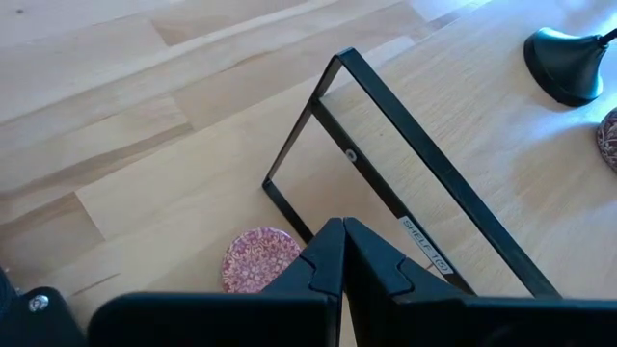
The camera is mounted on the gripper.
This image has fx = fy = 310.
larger camera distance the point at (275, 58) or the point at (399, 200):
the point at (275, 58)
the point at (191, 118) to the point at (595, 175) depth separation:
8 cm
distant one of the point at (498, 170), the point at (153, 272):
the point at (153, 272)
